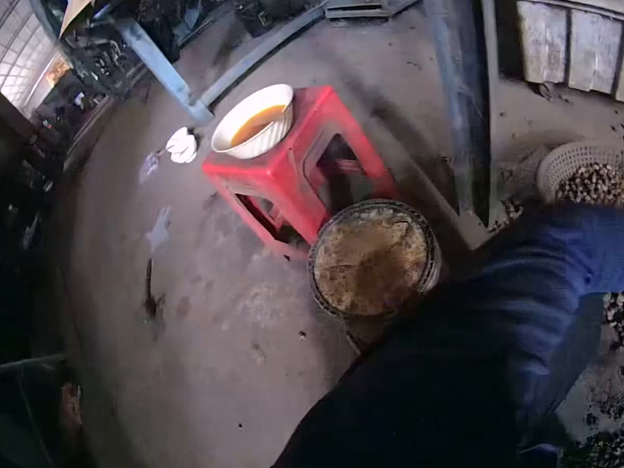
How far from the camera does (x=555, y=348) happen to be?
6.98 inches

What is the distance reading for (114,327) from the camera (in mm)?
1426

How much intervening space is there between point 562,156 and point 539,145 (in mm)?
224

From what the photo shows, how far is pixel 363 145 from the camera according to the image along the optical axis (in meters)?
0.827

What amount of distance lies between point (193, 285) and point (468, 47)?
1.289m

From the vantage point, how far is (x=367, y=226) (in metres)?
0.626

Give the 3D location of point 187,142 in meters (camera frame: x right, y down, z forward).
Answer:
(-0.804, -0.572, 1.849)

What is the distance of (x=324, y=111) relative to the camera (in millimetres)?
681

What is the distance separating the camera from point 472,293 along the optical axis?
18.5 cm

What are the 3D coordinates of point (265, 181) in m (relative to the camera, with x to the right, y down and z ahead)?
(-0.098, -0.107, 0.654)

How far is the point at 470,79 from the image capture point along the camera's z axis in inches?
19.36

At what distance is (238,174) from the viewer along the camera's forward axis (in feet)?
2.259

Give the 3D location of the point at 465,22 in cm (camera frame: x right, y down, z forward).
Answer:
(22.3, -36.1, 39.9)

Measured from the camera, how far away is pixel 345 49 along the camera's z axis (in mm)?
1806

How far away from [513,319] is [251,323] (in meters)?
1.012

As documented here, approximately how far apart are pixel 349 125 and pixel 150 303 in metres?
1.255

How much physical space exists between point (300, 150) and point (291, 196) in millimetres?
98
